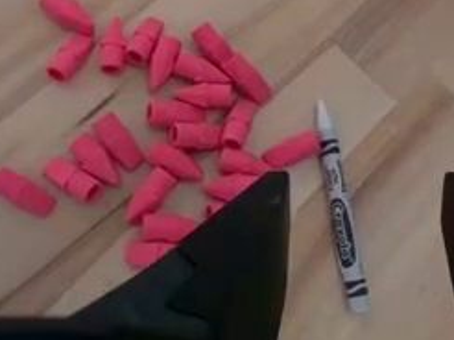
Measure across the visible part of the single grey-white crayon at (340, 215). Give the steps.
True size ≈ 9.3 cm
Edges: (318, 102), (360, 312)
Apparent size = √((360 - 318)² + (312 - 102)²) = 214 px
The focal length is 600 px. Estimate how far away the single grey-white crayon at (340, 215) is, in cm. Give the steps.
Distance = focal length × true size / apparent size = 600 × 9.3 / 214 = 26.1 cm
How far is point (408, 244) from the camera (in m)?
0.266
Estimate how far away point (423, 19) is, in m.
0.307
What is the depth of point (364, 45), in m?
0.294
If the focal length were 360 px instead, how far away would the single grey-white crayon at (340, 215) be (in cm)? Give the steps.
Distance = focal length × true size / apparent size = 360 × 9.3 / 214 = 15.6 cm
